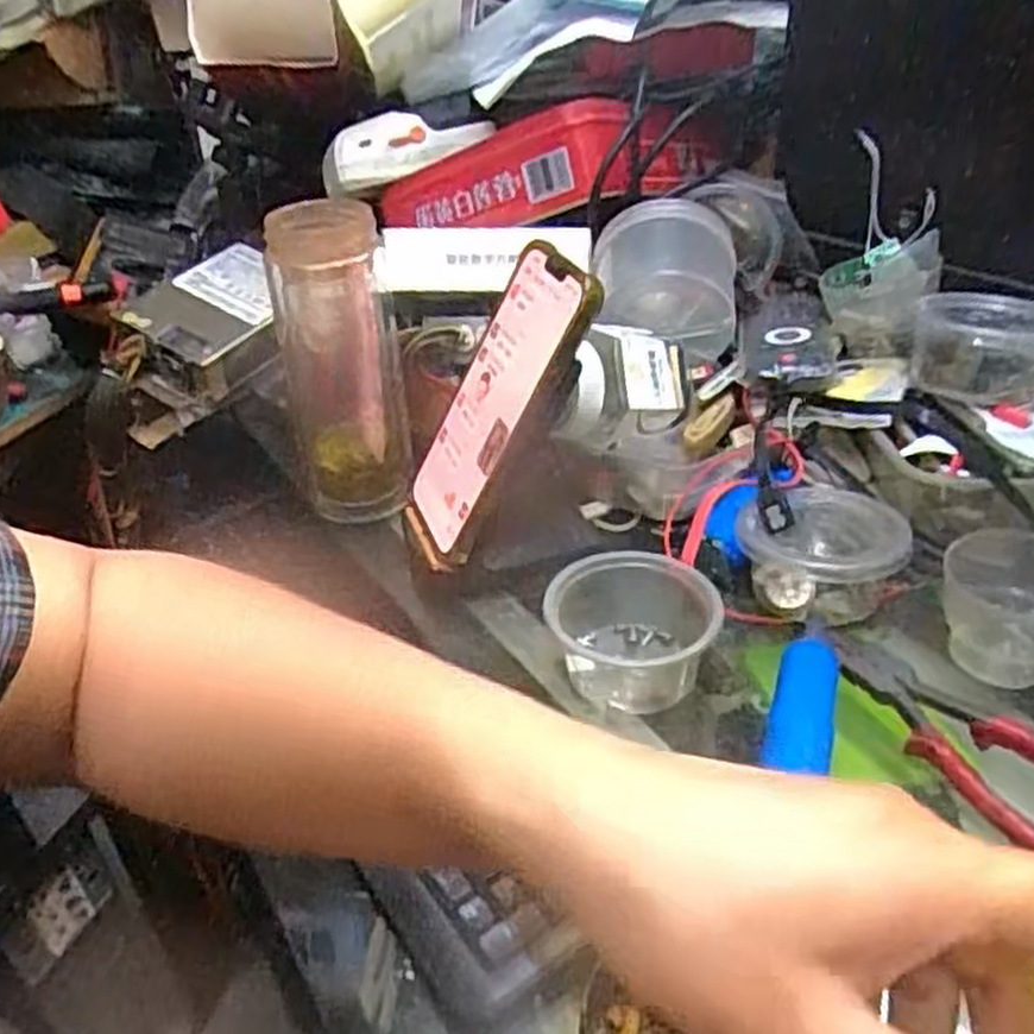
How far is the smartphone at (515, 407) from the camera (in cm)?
47.3
